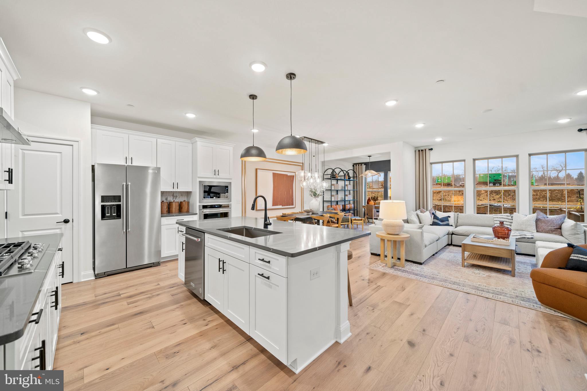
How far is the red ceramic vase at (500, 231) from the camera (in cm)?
385.7
